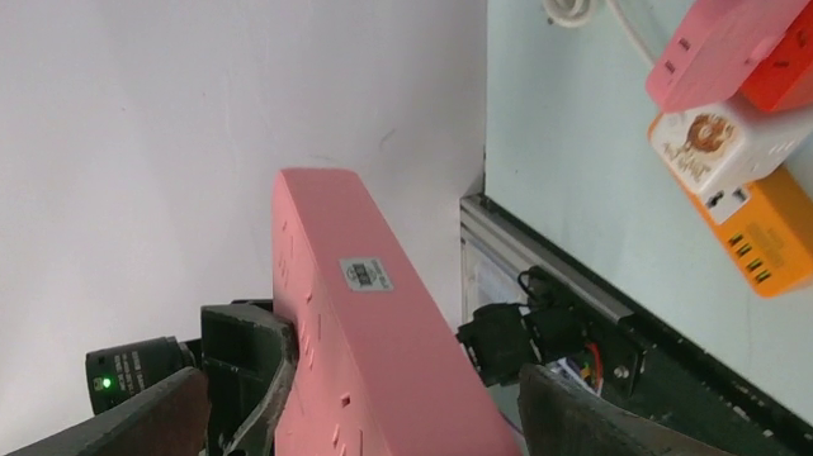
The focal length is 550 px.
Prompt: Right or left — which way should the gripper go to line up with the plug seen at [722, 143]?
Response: Right

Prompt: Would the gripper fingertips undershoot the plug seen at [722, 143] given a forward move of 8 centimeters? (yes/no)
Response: Yes

